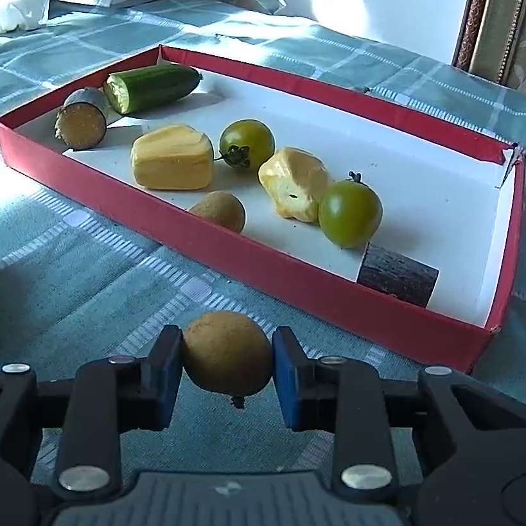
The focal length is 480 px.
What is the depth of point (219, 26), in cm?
57.9
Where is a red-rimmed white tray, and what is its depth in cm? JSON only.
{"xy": [449, 187], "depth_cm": 31.0}
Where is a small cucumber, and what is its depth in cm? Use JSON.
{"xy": [132, 91], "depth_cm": 35.4}
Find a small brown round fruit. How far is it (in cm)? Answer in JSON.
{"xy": [228, 355], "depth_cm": 13.0}
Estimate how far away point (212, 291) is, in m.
0.234
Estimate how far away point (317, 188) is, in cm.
26.9
